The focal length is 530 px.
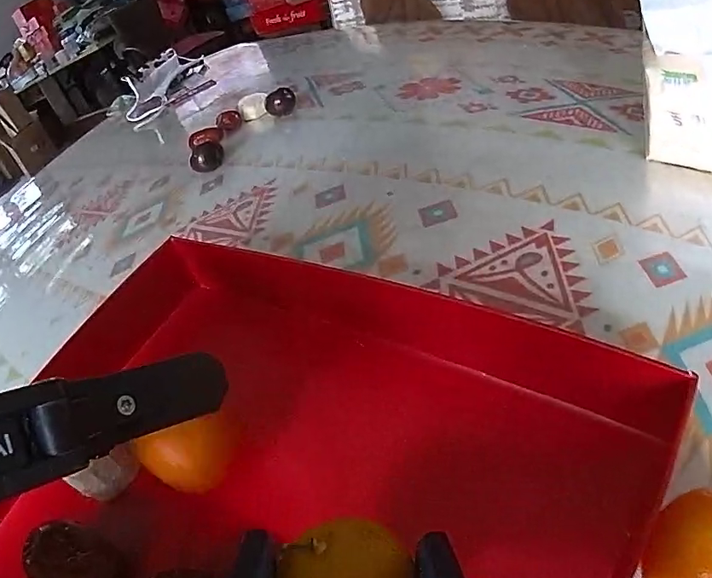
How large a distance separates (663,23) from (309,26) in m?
2.557

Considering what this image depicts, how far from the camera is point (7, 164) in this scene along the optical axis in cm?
369.3

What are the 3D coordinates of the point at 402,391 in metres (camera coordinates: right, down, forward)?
(0.017, 0.036, 0.183)

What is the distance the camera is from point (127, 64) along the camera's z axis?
3129 mm

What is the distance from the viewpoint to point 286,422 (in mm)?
187

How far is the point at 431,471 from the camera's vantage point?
0.156 metres

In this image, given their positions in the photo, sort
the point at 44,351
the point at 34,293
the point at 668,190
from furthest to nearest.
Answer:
the point at 34,293 → the point at 44,351 → the point at 668,190

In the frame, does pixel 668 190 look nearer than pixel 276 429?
No

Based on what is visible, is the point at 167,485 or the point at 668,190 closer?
the point at 167,485

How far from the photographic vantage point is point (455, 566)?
92mm

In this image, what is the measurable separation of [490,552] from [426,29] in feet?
1.882

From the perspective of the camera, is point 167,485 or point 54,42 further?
point 54,42

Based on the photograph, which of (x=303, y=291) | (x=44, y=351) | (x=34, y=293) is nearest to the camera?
(x=303, y=291)

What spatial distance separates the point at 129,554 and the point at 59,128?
4.492 m

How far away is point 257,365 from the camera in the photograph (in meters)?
0.213

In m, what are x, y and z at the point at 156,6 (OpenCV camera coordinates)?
(-1.274, -1.983, 2.988)

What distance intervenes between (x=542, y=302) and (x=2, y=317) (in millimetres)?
379

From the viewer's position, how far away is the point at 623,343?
17.7cm

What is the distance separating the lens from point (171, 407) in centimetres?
13.2

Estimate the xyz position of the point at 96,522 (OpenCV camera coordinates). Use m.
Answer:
(-0.104, 0.088, 0.174)

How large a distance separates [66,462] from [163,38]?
3688 mm

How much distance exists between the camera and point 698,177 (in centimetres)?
24.2

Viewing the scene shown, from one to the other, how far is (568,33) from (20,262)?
0.571 metres
